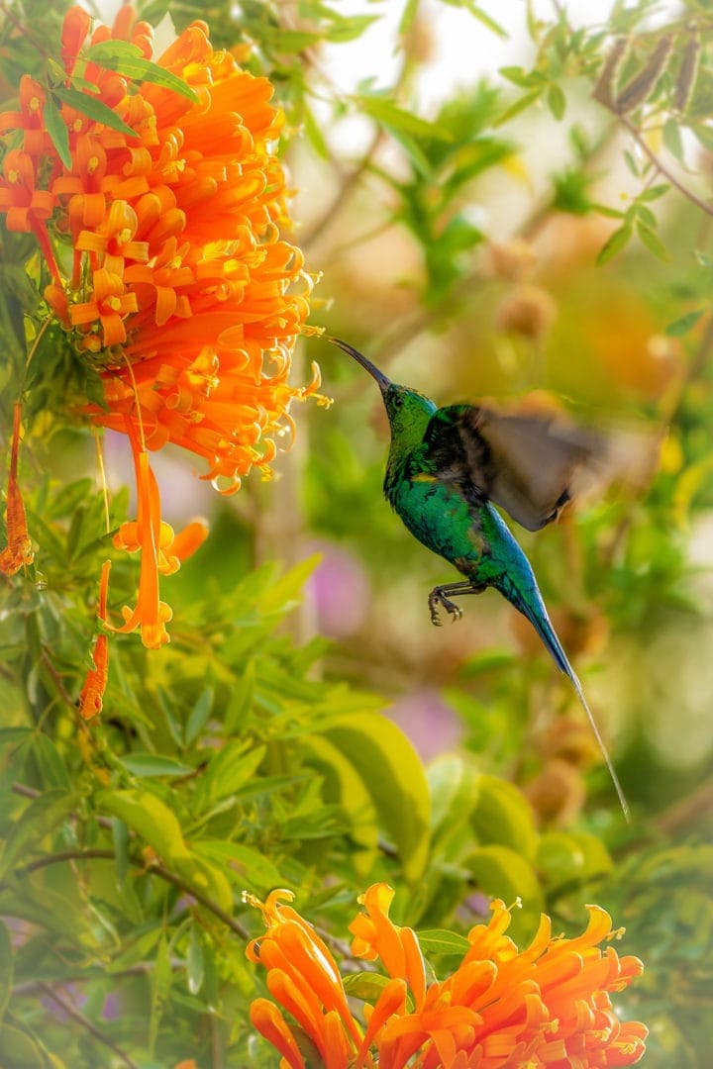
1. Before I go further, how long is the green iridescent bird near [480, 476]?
0.230 m.
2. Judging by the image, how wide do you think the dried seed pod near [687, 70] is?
0.008 m.
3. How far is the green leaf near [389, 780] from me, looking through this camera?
0.885 m.
